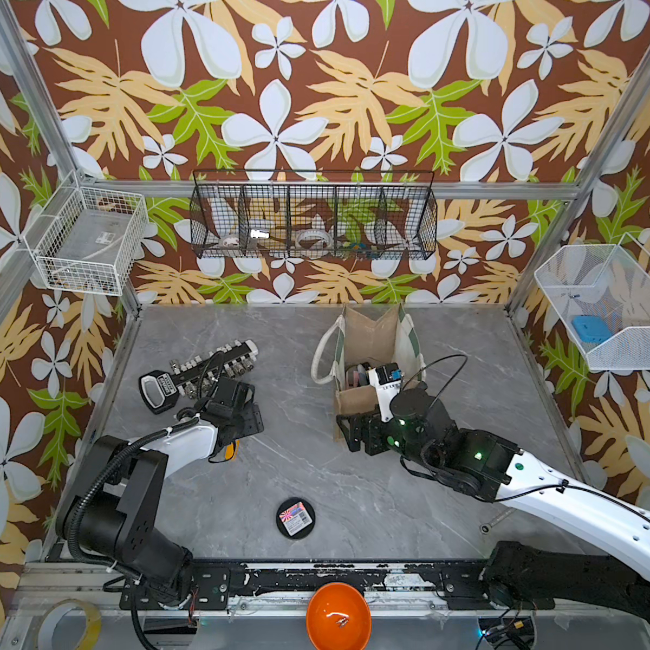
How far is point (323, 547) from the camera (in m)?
0.806
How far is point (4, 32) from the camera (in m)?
0.701
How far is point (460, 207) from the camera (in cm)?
100.4
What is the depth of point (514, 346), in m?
1.146
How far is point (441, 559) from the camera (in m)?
0.801
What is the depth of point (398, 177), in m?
0.939
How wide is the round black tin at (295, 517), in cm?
8.2
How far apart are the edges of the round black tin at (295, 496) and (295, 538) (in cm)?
7.8
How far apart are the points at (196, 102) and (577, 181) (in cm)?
88.5
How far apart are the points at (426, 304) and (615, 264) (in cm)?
49.4
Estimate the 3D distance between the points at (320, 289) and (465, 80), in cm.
61.8
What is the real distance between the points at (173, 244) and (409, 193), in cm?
63.1
